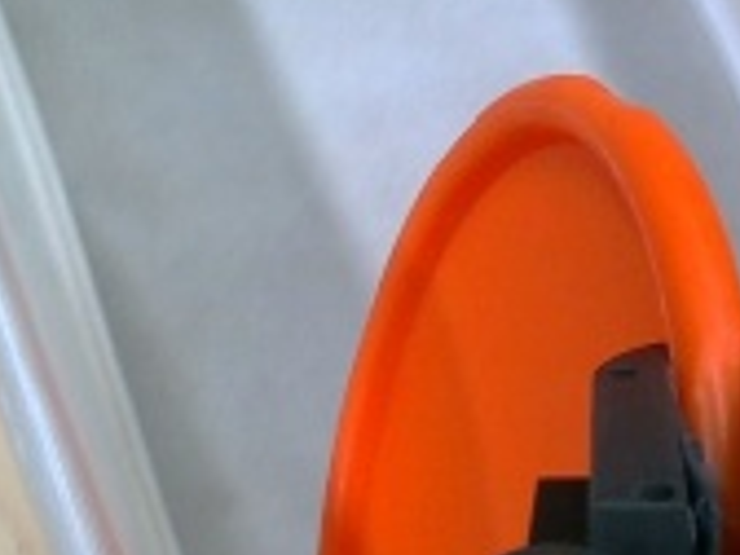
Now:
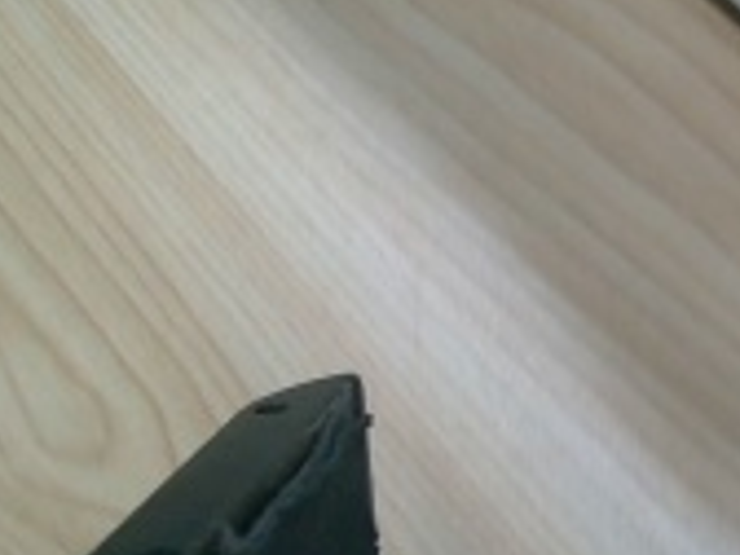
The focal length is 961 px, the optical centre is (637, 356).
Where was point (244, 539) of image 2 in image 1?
on the gripper
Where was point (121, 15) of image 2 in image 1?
out of view
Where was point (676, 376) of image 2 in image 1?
out of view
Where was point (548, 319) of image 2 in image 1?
out of view
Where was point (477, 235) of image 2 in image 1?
out of view
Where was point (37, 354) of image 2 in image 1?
out of view
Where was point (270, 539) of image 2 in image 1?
on the gripper
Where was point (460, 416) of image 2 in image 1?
out of view
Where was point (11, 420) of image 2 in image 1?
out of view
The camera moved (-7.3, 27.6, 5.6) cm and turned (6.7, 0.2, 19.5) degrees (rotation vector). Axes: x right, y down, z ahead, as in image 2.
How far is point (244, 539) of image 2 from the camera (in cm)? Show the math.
In image 1: it moves with the camera, so can't triangulate
Depth by eye ≈ 6.9 cm
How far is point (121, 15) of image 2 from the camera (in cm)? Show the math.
In image 1: out of view, so can't triangulate
Depth by eye ≈ 17.8 cm
